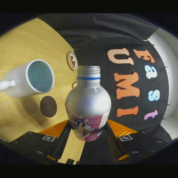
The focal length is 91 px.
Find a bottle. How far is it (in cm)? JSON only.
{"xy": [88, 102], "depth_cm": 9.5}
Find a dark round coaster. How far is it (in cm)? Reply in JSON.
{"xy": [48, 106], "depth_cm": 29.4}
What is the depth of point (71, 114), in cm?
10.6
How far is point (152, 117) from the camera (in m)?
0.762
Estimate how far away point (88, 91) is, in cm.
9.8
